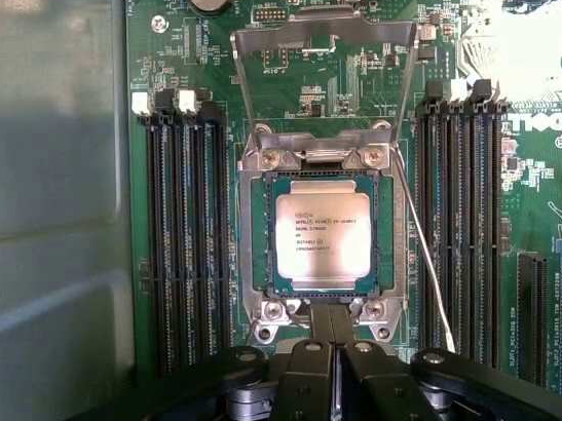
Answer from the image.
Along the viewing direction, how far away is the green board @ [172, 66], in cm? Answer: 19.0
Please determine how far apart point [37, 149] and point [83, 156] are. Measure in cm. Answer: 2.8
how far apart the thin locking lever @ [429, 262] and the cpu cover @ [324, 31]
Measure in cm. Answer: 11.3
How distant is point [484, 276] from the green board @ [172, 66], in cm? Answer: 17.5
